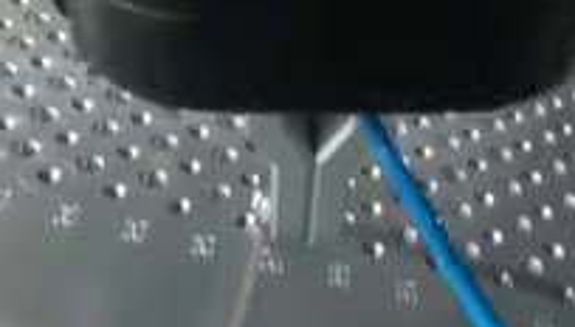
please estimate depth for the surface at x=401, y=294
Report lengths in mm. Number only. 246
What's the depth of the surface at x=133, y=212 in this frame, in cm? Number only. 24.7
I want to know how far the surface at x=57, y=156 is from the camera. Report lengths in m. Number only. 0.259
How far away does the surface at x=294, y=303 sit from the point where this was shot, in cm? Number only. 23.3
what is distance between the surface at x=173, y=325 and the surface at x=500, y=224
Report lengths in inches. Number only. 4.9
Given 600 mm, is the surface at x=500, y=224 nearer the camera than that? yes
